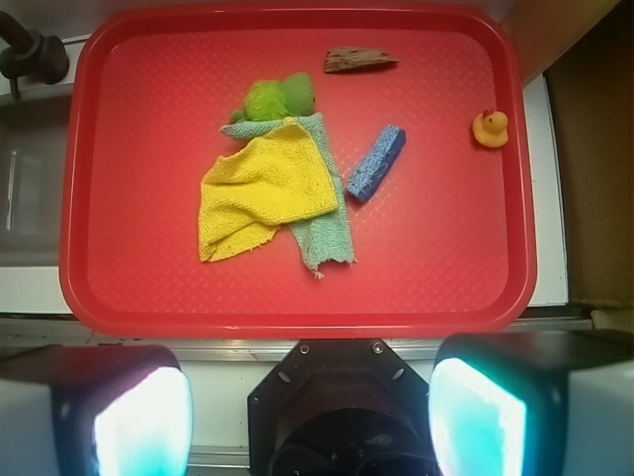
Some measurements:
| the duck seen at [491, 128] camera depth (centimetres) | 28 |
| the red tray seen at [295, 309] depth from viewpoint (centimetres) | 28 |
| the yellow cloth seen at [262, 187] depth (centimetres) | 28 |
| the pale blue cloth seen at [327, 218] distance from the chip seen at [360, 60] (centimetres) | 15 |
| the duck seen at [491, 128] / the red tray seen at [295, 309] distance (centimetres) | 23 |
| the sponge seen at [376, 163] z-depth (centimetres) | 27 |
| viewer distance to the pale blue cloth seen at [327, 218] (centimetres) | 28 |
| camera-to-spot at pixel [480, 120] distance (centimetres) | 29 |
